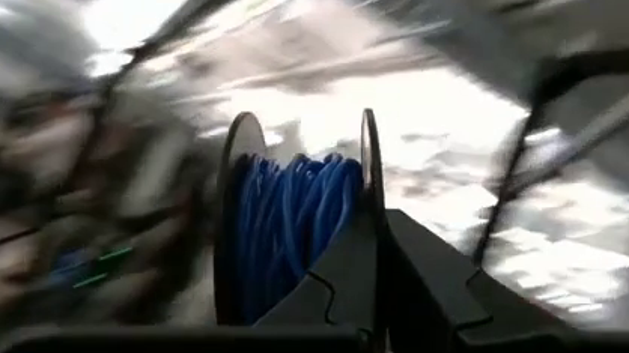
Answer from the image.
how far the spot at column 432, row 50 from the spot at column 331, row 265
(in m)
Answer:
That's roughly 3.142 m.
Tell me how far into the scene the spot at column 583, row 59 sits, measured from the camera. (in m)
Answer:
About 0.702 m.
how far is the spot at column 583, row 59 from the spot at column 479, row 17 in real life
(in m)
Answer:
My estimate is 2.384 m.
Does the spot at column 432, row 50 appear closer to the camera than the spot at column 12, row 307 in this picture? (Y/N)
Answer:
N
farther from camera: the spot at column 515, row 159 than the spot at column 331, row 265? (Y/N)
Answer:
Y
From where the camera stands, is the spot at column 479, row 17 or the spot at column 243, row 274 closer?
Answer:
That's the spot at column 243, row 274.
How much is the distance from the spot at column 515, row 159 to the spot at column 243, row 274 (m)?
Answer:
~0.734 m
